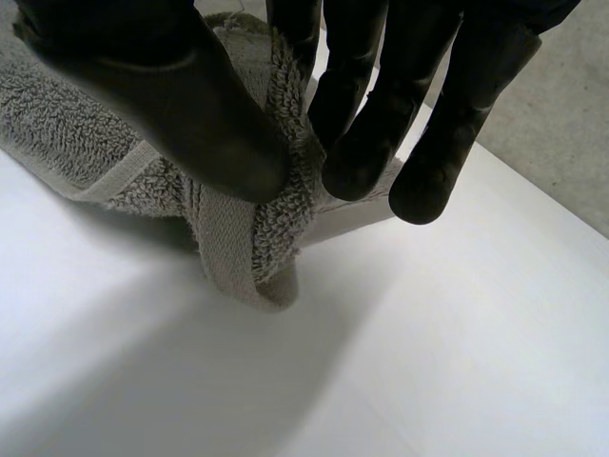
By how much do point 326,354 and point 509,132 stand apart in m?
0.541

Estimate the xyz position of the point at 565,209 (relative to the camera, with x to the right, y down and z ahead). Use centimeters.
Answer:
(39.4, -2.3, 55.3)

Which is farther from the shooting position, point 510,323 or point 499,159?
point 499,159

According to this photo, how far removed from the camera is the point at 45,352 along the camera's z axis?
12.9cm

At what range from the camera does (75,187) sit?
16.8cm

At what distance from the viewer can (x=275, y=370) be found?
0.159m

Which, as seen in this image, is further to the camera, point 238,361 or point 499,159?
point 499,159

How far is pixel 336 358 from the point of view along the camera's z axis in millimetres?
175

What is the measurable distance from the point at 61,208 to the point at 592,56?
2.054 feet

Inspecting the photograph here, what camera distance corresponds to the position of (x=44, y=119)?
0.176 meters

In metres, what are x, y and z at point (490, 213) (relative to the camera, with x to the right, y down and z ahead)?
(0.194, -0.012, 0.383)

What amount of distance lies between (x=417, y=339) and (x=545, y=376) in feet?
0.328

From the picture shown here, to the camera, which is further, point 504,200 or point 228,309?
point 504,200

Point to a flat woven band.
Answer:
(224, 238)

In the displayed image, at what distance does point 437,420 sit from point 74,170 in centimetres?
20.5

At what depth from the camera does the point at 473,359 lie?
21.6cm

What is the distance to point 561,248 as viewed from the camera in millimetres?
413

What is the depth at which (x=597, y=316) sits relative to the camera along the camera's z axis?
32.8 cm
